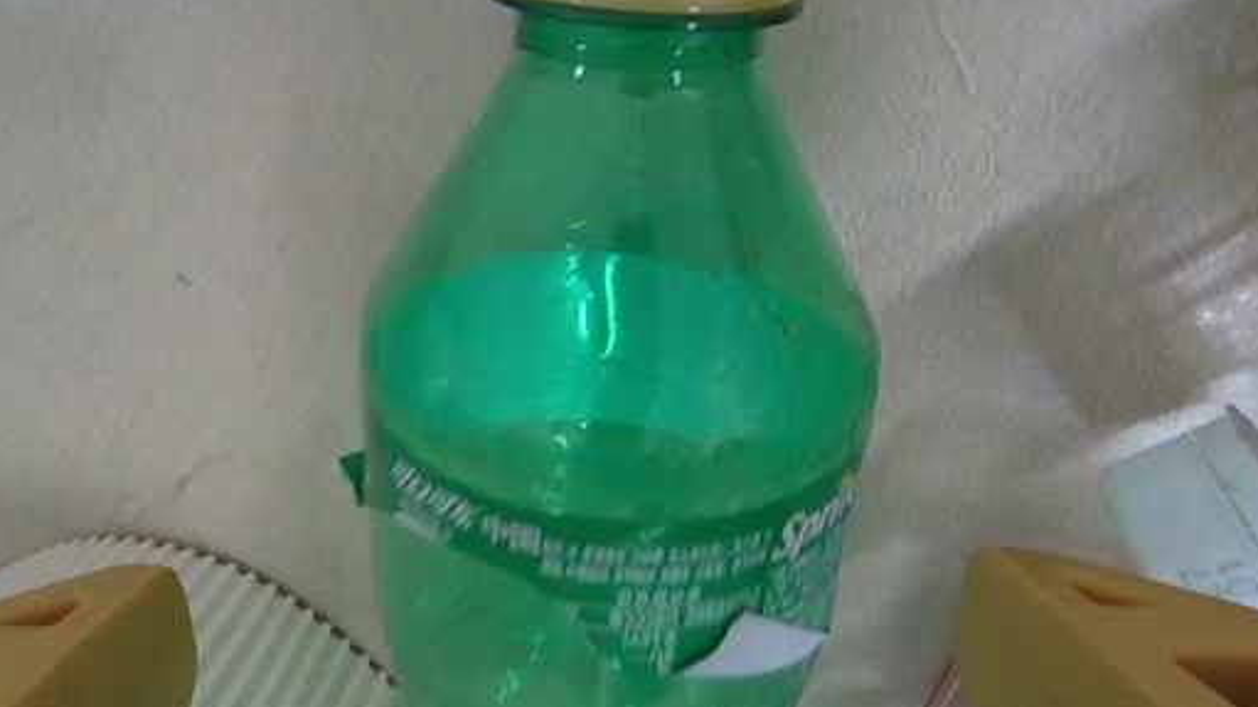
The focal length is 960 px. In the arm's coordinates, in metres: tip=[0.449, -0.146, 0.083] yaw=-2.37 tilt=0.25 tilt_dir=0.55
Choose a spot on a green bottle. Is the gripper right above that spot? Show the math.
Green bottle: pixel (616, 474)
Where the gripper would land: (566, 588)
Offset right in the picture: about 0.004 m
Offset up in the picture: about 0.013 m
Picture right, in the arm's axes = (cos(yaw), sin(yaw)) = (cos(-2.37), sin(-2.37)) = (-0.717, -0.697)
Picture up, in the arm's axes = (-sin(yaw), cos(yaw)) = (0.697, -0.717)
Move = offset right * picture right + offset up * picture up = 0.004 * (-0.717, -0.697) + 0.013 * (0.697, -0.717) = (0.006, -0.012) m
Goal = tip + move = (0.449, -0.146) + (0.006, -0.012) = (0.455, -0.158) m
Length of the move = sqrt(0.006^2 + (-0.012)^2) = 0.013 m
Lined up (within 0.02 m)? 0.013 < 0.02, so yes
